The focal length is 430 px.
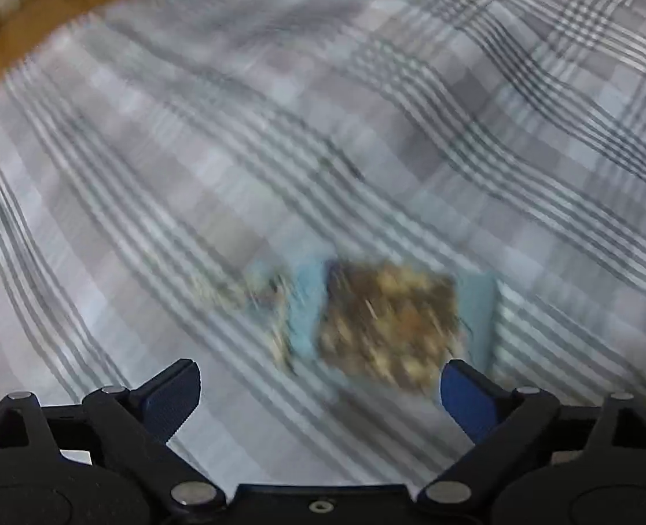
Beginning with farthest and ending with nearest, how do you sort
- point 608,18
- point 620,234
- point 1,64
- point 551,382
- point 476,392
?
1. point 1,64
2. point 608,18
3. point 620,234
4. point 551,382
5. point 476,392

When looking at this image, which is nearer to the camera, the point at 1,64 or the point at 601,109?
the point at 601,109

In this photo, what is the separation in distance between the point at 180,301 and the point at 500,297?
0.583 feet

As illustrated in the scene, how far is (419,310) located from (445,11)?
23.4 cm

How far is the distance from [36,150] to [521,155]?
384 mm

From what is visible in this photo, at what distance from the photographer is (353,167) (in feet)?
0.82

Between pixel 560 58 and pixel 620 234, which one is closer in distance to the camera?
pixel 620 234

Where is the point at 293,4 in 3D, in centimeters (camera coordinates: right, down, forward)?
(-2.7, -23.5, 34.4)

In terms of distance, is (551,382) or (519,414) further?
(551,382)

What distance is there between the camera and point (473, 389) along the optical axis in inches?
4.41

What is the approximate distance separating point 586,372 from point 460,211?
12.0 cm

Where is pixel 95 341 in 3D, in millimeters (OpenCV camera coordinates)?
(-140, 48, 237)

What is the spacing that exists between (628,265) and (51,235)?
38.1 cm

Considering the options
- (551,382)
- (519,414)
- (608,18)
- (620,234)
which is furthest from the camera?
(608,18)

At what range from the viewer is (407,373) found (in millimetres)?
188

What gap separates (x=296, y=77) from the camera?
0.27m

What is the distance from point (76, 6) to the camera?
4.672 ft

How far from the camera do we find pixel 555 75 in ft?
0.94

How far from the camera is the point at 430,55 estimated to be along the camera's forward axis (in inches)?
10.51

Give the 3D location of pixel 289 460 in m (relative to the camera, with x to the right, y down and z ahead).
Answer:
(-0.017, 0.099, 0.200)

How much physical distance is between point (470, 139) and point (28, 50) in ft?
6.11

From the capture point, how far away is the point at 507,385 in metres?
0.20

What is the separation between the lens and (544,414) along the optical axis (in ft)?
0.26
